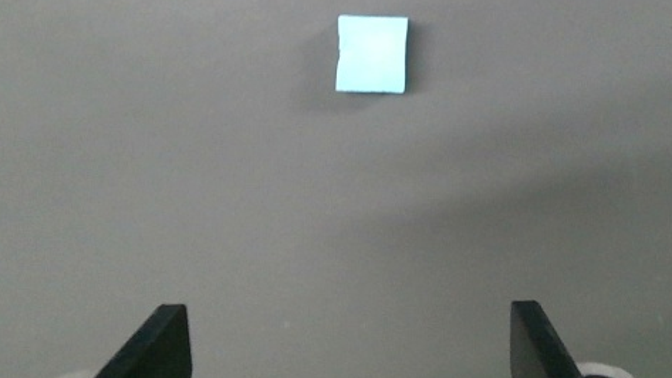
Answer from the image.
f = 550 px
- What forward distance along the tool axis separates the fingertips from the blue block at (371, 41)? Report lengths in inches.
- approx. 11.9 inches
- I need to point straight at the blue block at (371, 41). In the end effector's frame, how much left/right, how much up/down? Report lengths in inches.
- 0.1 inches left; 4.3 inches up
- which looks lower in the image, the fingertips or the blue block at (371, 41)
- the fingertips
